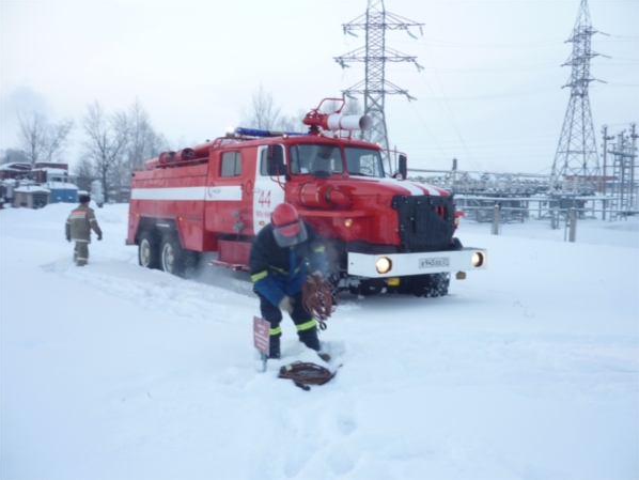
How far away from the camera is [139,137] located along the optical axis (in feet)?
160

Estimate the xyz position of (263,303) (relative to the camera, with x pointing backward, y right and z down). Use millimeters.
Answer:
(-5579, -526, 592)

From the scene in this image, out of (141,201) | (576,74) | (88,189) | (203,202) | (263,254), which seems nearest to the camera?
(263,254)

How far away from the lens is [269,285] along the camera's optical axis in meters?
5.45

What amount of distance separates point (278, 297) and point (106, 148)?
43936mm

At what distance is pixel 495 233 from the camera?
60.8ft

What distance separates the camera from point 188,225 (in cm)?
1145

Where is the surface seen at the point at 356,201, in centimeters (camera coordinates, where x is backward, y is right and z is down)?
(-831, 52, -54)

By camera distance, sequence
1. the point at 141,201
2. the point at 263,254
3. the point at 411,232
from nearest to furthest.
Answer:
the point at 263,254
the point at 411,232
the point at 141,201

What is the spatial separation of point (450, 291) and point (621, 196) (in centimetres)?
1790

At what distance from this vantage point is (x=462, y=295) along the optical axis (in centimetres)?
975

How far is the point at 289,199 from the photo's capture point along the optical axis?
885 cm

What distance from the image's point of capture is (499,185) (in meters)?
32.5

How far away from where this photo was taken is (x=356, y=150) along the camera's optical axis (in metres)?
9.51

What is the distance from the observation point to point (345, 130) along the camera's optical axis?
9584 mm

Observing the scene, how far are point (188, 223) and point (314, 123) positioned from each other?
3.40 meters

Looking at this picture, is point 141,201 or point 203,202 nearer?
point 203,202

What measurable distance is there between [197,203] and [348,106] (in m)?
26.2

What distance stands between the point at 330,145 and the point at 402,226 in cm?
201

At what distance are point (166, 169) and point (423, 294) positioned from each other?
20.5 feet

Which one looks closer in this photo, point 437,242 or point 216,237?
point 437,242

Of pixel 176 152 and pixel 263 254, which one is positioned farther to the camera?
pixel 176 152

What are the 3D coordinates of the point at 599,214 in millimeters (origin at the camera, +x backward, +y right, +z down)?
(-31967, 15086, -1379)
